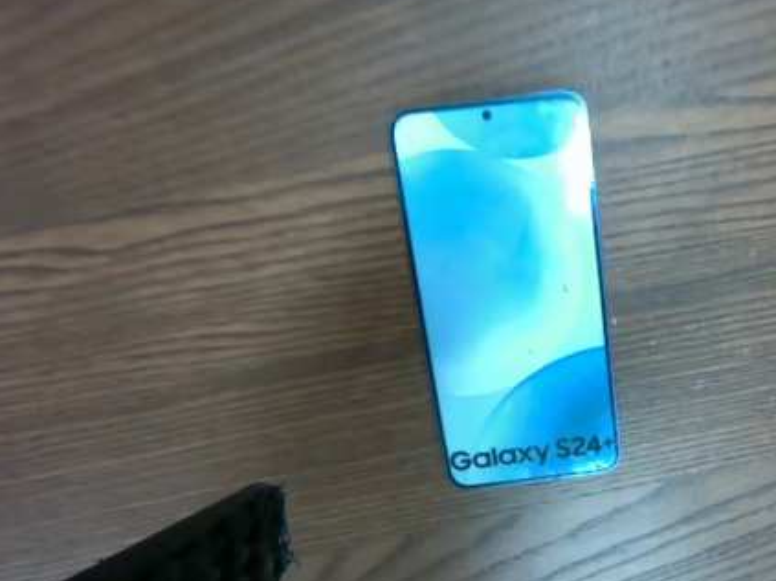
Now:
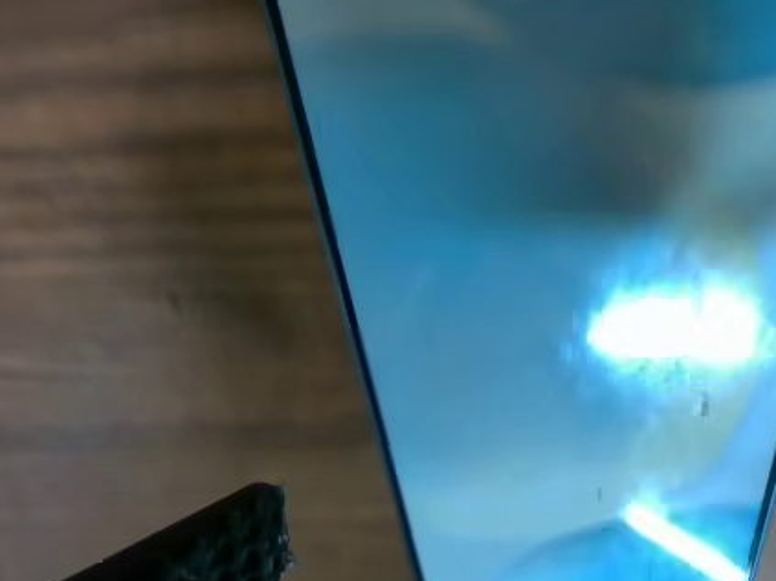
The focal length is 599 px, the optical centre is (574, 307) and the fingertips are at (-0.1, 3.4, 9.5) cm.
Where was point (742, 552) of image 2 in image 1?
[605, 381]
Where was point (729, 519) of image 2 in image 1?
[593, 356]
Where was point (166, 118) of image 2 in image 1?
[342, 195]
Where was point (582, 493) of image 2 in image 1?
[525, 353]
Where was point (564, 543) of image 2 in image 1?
[516, 393]
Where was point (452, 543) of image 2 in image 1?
[460, 402]
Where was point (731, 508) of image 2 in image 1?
[591, 348]
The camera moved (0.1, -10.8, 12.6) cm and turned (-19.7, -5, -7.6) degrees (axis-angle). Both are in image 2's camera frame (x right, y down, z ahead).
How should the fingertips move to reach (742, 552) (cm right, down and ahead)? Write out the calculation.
In image 1: (605, 381)
Lens distortion: small
Without the rotation = (605, 381) rotated by (19.7, 5, 7.6) degrees = (663, 180)
Disparity in y = 180 - 552 = -372 px
Pixels from centre = 180 - 307 = -127 px
Depth = (focal length * move down - pixels from centre * move ahead) / disparity = (599 * (-10.8) - (-127) * 12.6) / (-372) = (-6469.2 - (-1600.2)) / (-372) = -4869 / (-372) = 13.1 cm
Right of the camera = (x - centre x) * depth / focal length = (742 - 574) * 13.1 / 599 = 3.7 cm
Down from the camera = (y - centre y) * depth / focal length = (552 - 307) * 13.1 / 599 = 5.4 cm
Offset = (right, down, depth) - fingertips = (3.7, 5.4, 13.1) - (-0.1, 3.4, 9.5) = (3.8, 2.0, 3.6) cm
Between the fingers? no
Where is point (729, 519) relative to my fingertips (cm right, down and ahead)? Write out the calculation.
In image 1: (593, 356)
Lens distortion: small
Without the rotation = (593, 356) rotated by (19.7, 5, 7.6) degrees = (655, 152)
Disparity in y = 152 - 519 = -367 px
Pixels from centre = 152 - 307 = -155 px
Depth = (focal length * move down - pixels from centre * move ahead) / disparity = (599 * (-10.8) - (-155) * 12.6) / (-367) = (-6469.2 - (-1953)) / (-367) = -4516.2 / (-367) = 12.3 cm
Right of the camera = (x - centre x) * depth / focal length = (729 - 574) * 12.3 / 599 = 3.2 cm
Down from the camera = (y - centre y) * depth / focal length = (519 - 307) * 12.3 / 599 = 4.4 cm
Offset = (right, down, depth) - fingertips = (3.2, 4.4, 12.3) - (-0.1, 3.4, 9.5) = (3.3, 1.0, 2.8) cm
Between the fingers? no
